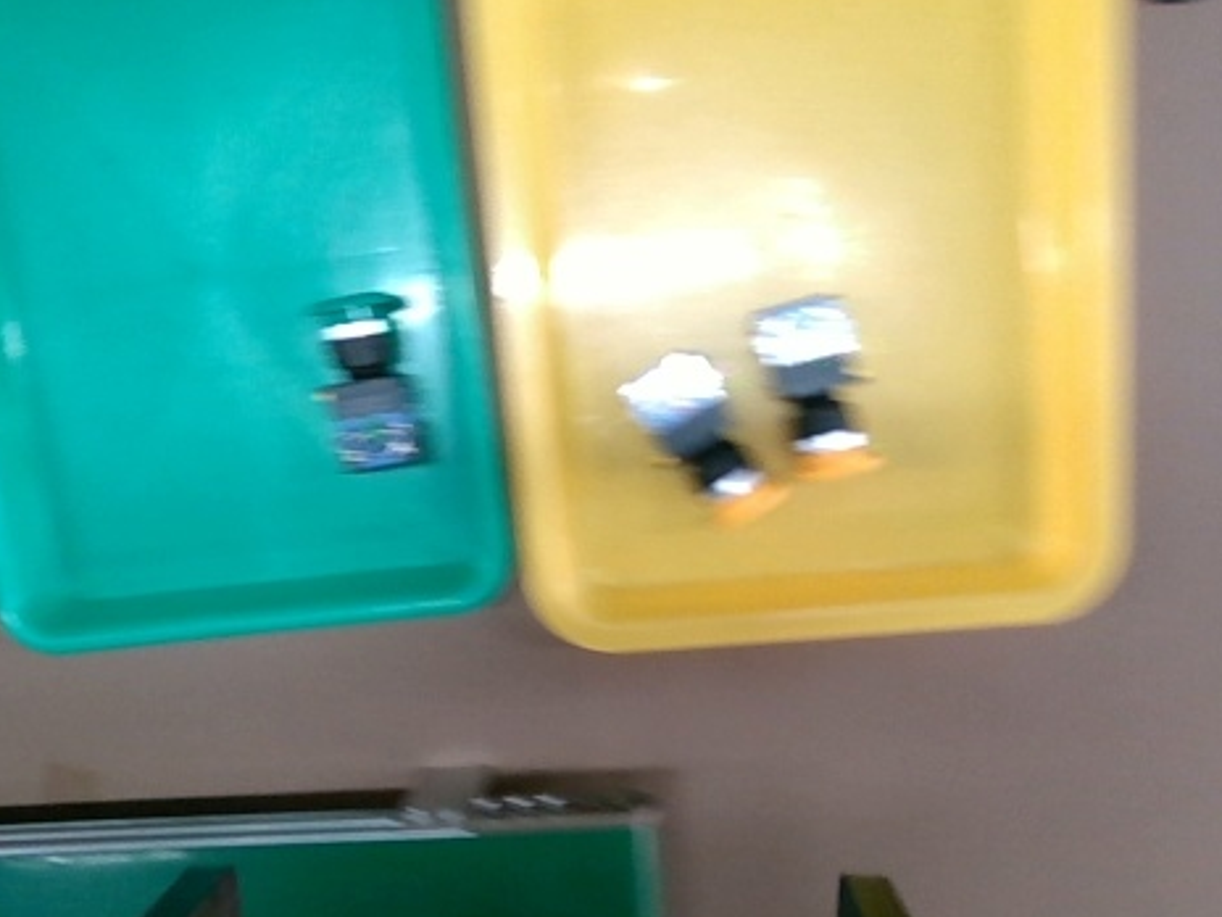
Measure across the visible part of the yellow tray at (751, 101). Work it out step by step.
Actual span ≈ 27.9 cm
Edges: (489, 271), (1124, 268)
Span in pixels = √((1124 - 489)² + (271 - 268)²) = 635 px
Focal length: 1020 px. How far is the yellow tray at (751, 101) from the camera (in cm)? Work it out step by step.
Depth = focal length · actual span / span in pixels = 1020 · 27.9 / 635 = 44.8 cm
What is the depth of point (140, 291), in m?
0.475
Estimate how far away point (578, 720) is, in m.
0.503
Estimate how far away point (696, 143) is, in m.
0.451
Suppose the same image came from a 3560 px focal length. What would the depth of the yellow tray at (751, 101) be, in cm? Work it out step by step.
Depth = focal length · actual span / span in pixels = 3560 · 27.9 / 635 = 156.4 cm
